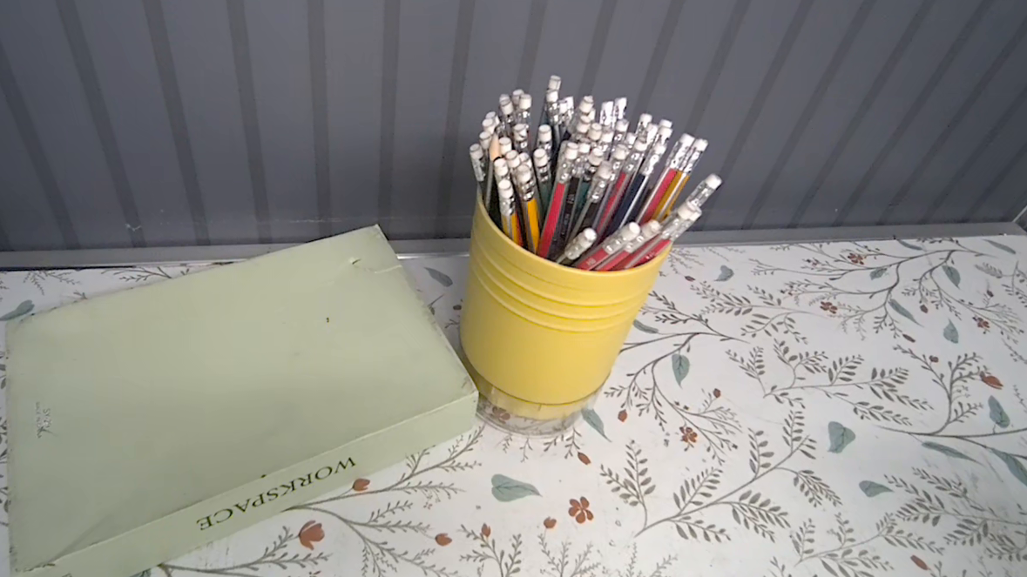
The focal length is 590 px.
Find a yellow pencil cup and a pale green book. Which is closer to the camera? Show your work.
Yellow pencil cup: pixel (547, 316), depth ≈ 32.9 cm
Pale green book: pixel (211, 396), depth ≈ 36.9 cm
Comparison: 32.9 < 36.9
Answer: yellow pencil cup
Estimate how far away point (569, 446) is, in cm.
41.3
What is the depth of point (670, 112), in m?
0.535
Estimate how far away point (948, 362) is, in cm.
50.1
